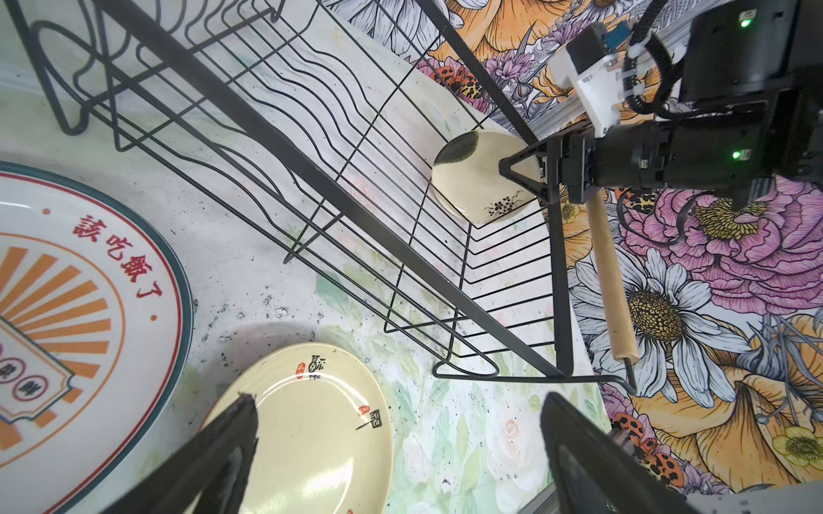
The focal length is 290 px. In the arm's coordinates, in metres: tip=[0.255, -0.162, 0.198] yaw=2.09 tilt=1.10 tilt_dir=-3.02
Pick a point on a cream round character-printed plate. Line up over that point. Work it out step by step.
Cream round character-printed plate: pixel (95, 297)
Going straight down, the gripper lands at: (248, 417)
Gap right in the picture ≈ -0.108 m
Gap up in the picture ≈ 0.059 m
Picture right, in the arm's axes = (cos(yaw), sin(yaw)) = (cos(2.09), sin(2.09)) = (-0.496, 0.868)
Picture up, in the arm's axes = (-sin(yaw), cos(yaw)) = (-0.868, -0.496)
Move = gap right × picture right + gap up × picture up = -0.108 × (-0.496, 0.868) + 0.059 × (-0.868, -0.496) = (0.002, -0.123) m
Goal = tip + move = (0.255, -0.162) + (0.002, -0.123) = (0.257, -0.285) m
Distance to move = √(0.002² + (-0.123)²) = 0.123 m
Already lined up (within 0.02 m)? 0.123 ≥ 0.02, so no
